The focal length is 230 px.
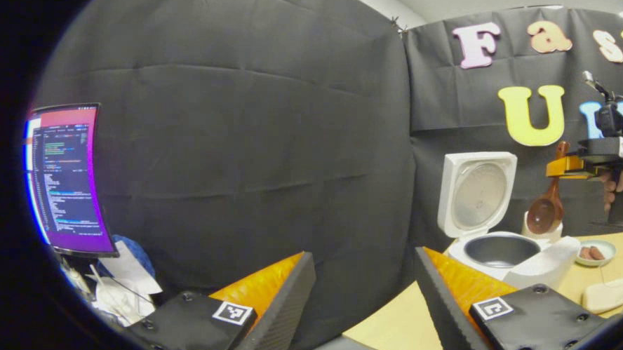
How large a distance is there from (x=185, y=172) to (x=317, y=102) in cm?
55.5

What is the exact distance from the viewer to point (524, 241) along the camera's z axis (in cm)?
38.1

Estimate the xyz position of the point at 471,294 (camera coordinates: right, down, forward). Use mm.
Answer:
(71, 69, 73)

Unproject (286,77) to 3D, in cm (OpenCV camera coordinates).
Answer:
(-10.3, -38.8, 72.8)

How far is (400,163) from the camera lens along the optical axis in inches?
44.82

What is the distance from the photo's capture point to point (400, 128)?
3.754ft

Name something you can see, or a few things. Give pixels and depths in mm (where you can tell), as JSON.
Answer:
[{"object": "white rice cooker", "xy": [504, 247], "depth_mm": 449}, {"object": "wooden table", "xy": [398, 328]}, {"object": "lit monitor", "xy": [66, 177]}]

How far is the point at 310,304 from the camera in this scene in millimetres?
854

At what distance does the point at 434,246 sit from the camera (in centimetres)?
105.1

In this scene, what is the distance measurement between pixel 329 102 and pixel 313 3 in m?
0.58

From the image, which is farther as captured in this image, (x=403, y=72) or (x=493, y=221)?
(x=403, y=72)

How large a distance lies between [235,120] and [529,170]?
3.969 feet

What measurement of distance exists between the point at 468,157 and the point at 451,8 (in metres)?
2.99

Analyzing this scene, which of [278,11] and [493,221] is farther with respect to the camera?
[278,11]

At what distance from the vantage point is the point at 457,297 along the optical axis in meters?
0.07

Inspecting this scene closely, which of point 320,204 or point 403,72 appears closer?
point 320,204

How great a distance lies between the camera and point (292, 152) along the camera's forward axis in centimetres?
77.9

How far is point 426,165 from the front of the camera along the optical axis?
3.629 ft
